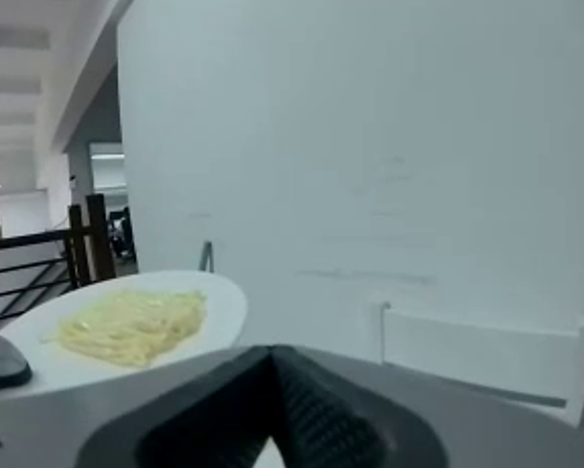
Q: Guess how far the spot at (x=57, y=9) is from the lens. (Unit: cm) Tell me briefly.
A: The camera is separated from the spot at (x=57, y=9) by 229 cm.
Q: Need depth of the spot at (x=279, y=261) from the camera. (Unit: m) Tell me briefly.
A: The spot at (x=279, y=261) has a depth from the camera of 0.73 m.
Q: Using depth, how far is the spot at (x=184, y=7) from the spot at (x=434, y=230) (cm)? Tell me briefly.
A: A string stretched from the spot at (x=184, y=7) to the spot at (x=434, y=230) would measure 101 cm.
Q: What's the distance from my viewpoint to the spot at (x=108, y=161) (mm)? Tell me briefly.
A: Relative to the camera, the spot at (x=108, y=161) sits at a depth of 4249 mm.
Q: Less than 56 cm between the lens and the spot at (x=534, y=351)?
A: yes
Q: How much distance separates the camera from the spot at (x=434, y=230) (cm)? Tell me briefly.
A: The spot at (x=434, y=230) has a depth from the camera of 47 cm.
